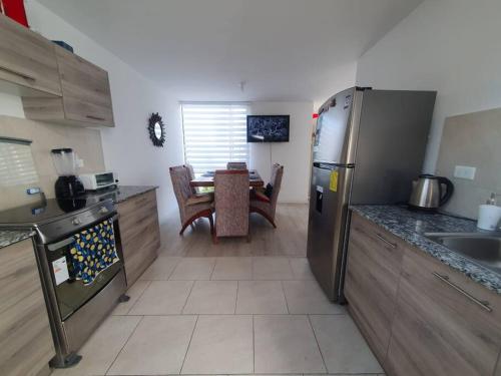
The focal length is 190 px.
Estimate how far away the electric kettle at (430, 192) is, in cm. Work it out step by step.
Opposite edges: (410, 192), (453, 192)
Real size ≈ 28.5 cm
Size in the image = 453 − 410 = 43 px
Distance from the camera = focal length × real size / size in the image = 190 × 28.5 / 43 = 125.9 cm
